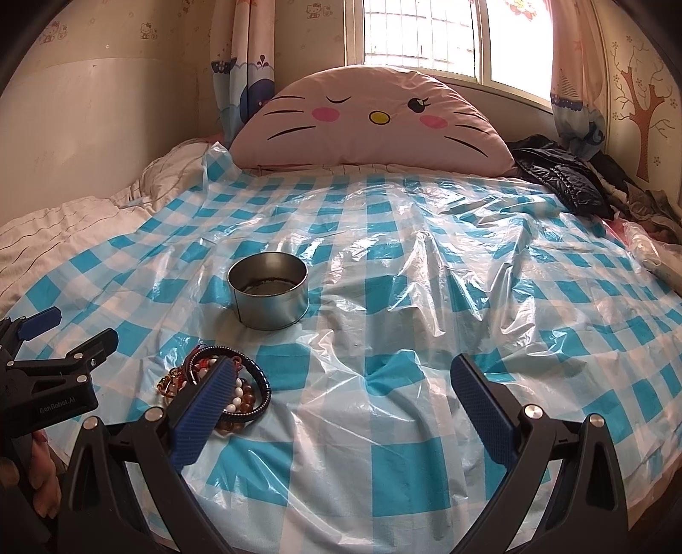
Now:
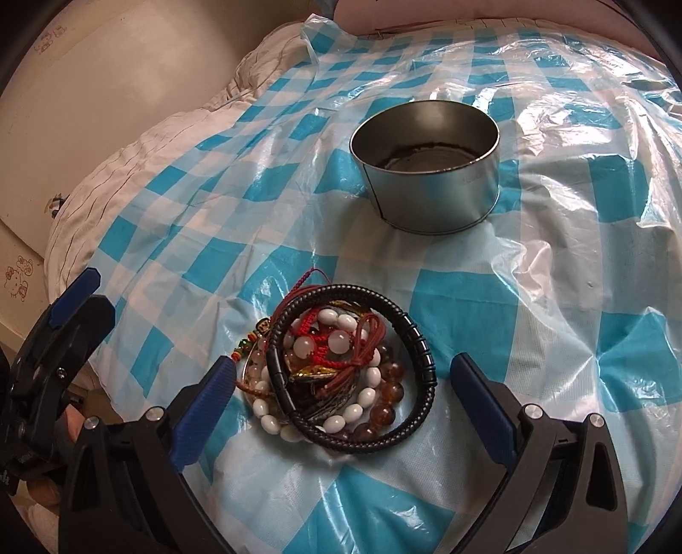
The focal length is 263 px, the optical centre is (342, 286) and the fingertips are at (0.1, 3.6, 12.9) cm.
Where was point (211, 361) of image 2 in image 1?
[141, 390]
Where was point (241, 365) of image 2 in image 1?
[162, 393]
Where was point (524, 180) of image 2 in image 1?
[323, 298]
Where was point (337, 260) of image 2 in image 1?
[215, 342]
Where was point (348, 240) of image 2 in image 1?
[220, 332]
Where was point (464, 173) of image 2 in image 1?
[284, 296]
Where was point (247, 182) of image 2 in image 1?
[149, 286]
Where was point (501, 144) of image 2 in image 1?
[311, 280]
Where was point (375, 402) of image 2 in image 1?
[241, 403]
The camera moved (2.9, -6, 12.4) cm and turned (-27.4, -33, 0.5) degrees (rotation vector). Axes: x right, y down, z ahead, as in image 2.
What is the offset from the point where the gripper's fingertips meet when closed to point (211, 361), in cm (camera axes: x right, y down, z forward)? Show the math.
In image 1: (141, 390)
Lens distortion: too large to triangulate
Depth by eye ≈ 14.4 cm
Right of the camera ≈ -8.1 cm
Down from the camera ≈ 4.7 cm
Offset = (right, down, depth) − fingertips = (-8.1, 4.7, 14.4) − (0.1, 3.6, 12.9) = (-8.2, 1.1, 1.5) cm
Between the fingers? no
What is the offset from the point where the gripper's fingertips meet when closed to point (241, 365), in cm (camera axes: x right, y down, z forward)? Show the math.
In image 1: (162, 393)
Lens distortion: too large to triangulate
Depth by eye ≈ 13.6 cm
Right of the camera ≈ -5.7 cm
Down from the camera ≈ 4.5 cm
Offset = (right, down, depth) − fingertips = (-5.7, 4.5, 13.6) − (0.1, 3.6, 12.9) = (-5.8, 0.9, 0.7) cm
Between the fingers? no
